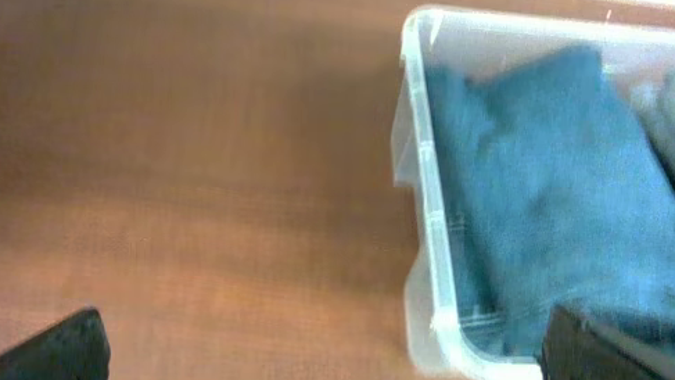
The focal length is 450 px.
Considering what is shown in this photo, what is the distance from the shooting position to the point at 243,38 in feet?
1.667

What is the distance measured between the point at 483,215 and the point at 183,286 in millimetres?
238

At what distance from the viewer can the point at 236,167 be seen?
1.392 ft

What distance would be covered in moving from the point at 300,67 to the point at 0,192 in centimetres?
30.8

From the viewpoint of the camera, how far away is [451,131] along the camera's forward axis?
0.308 m

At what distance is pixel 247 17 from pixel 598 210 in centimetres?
42.1

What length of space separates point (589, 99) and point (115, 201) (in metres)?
0.397

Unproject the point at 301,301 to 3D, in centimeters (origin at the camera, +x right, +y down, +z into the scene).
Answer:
(-3.0, 9.1, 37.0)

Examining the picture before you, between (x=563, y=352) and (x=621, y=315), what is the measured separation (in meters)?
0.212

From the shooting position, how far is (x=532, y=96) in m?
0.339

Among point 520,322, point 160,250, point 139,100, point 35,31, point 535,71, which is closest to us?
point 520,322

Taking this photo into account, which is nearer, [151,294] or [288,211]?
[151,294]

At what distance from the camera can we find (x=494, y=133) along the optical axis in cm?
31.6

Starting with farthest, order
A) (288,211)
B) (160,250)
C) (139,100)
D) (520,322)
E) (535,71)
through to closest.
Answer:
1. (139,100)
2. (288,211)
3. (160,250)
4. (535,71)
5. (520,322)

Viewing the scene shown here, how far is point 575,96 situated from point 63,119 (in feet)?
1.491

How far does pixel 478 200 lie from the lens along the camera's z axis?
286mm

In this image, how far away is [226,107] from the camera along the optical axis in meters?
0.457

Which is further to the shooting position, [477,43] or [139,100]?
[139,100]

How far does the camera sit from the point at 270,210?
1.334 ft

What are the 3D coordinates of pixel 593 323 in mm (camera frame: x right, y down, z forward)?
(47, 25, 84)

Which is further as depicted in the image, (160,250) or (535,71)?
(160,250)

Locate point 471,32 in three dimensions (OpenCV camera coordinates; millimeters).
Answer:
(115, -135, 381)

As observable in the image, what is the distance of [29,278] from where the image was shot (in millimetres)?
352
